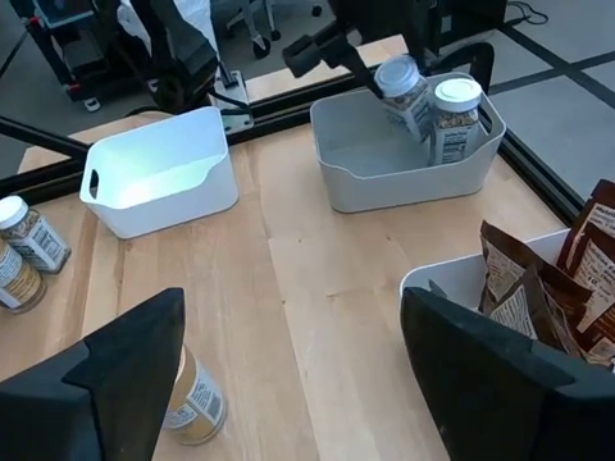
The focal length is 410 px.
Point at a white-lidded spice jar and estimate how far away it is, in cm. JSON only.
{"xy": [17, 222], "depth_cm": 48.9}
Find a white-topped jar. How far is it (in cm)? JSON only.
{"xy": [459, 91], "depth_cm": 42.7}
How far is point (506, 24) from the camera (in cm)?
226.8
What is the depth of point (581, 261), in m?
0.294
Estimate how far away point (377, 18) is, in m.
0.364
